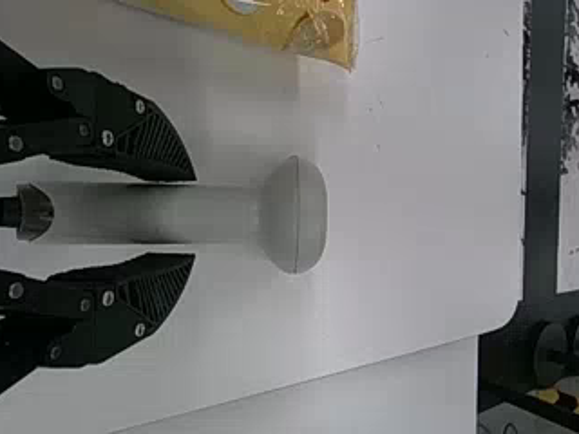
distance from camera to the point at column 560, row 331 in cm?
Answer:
185.5
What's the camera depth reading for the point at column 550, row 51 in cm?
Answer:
184.0
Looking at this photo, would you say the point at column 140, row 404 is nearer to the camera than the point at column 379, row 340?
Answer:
yes
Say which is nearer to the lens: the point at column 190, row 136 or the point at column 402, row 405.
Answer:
point at column 190, row 136
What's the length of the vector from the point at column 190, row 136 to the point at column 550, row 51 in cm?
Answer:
222.3
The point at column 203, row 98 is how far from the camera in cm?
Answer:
25.0
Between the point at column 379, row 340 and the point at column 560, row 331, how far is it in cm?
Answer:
203.7
